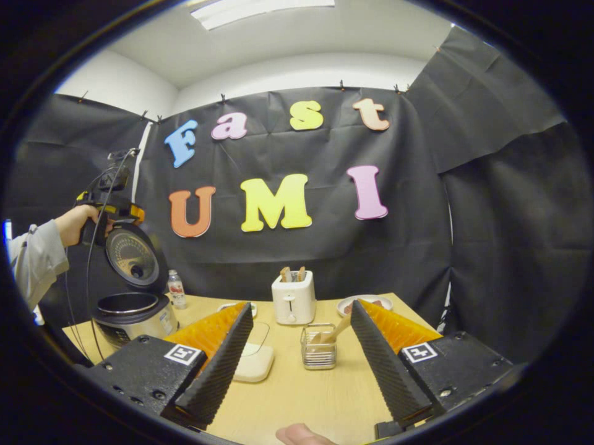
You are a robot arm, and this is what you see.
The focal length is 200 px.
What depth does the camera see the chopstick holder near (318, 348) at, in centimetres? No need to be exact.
Approximately 34 centimetres.

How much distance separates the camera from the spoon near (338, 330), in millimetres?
Approximately 336 millimetres.

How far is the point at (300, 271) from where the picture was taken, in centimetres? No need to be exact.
Approximately 71 centimetres.

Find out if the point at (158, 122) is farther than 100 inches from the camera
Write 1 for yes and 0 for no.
0

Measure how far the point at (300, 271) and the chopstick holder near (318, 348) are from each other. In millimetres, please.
Approximately 381 millimetres.

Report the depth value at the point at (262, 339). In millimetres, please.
Approximately 492 millimetres.

